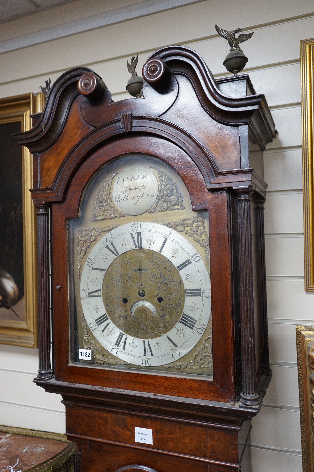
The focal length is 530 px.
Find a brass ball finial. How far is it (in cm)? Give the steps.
Position in the image: (235, 50)
Edge pixels: (232, 31), (237, 74)
Apparent span = √((237 - 232)² + (74 - 31)²) = 43 px
Physical span ≈ 8.8 cm
Distance = focal length × physical span / apparent span = 530 × 8.8 / 43 = 108.5 cm
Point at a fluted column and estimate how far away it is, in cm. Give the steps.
Position in the image: (245, 298)
Edge pixels: (244, 188), (249, 405)
Apparent span = √((249 - 244)² + (405 - 188)²) = 217 px
Physical span ≈ 42.2 cm
Distance = focal length × physical span / apparent span = 530 × 42.2 / 217 = 103.1 cm
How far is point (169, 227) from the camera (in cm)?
108.4
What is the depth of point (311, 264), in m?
1.258
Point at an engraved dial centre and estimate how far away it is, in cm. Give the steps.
Position in the image: (149, 293)
Edge pixels: (131, 249), (155, 337)
Apparent span = √((155 - 131)² + (337 - 249)²) = 91 px
Physical span ≈ 19.0 cm
Distance = focal length × physical span / apparent span = 530 × 19.0 / 91 = 110.7 cm
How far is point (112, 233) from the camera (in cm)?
113.4
